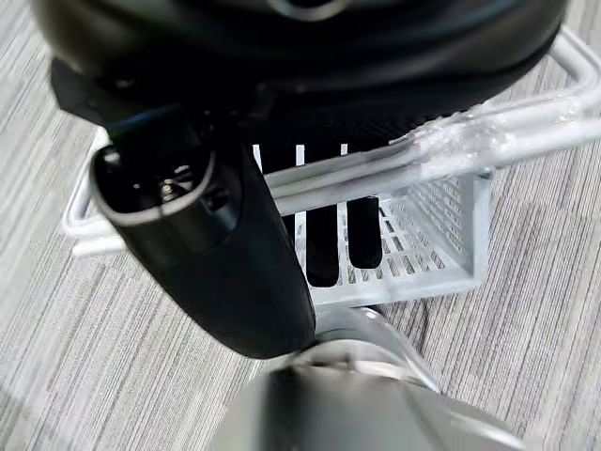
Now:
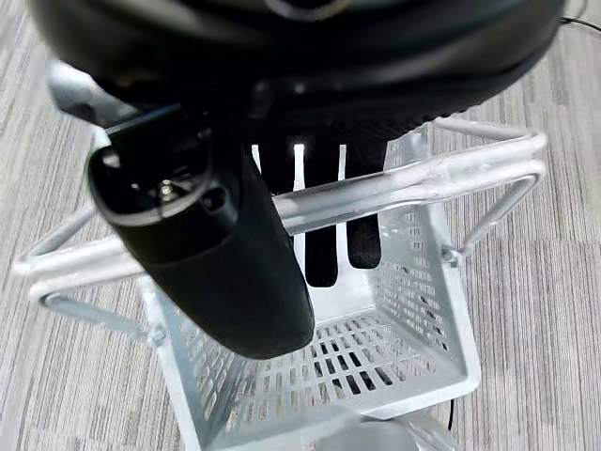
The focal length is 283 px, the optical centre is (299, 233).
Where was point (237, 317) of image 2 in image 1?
on the gripper
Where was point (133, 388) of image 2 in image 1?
hidden
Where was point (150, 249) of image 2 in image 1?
on the gripper
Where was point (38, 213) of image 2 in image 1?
hidden
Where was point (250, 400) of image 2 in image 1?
hidden
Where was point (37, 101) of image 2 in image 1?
hidden
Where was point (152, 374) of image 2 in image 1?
hidden
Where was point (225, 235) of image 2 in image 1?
on the gripper
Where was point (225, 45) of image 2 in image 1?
on the gripper
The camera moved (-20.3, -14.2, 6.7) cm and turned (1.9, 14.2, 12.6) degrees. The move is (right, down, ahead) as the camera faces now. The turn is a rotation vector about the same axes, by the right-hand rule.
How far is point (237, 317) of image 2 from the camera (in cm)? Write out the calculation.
Match in image 1: it moves with the camera, so can't triangulate
Depth by eye ≈ 7.1 cm
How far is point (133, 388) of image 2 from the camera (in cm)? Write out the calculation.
Match in image 1: hidden, so can't triangulate
Depth by eye ≈ 61.8 cm
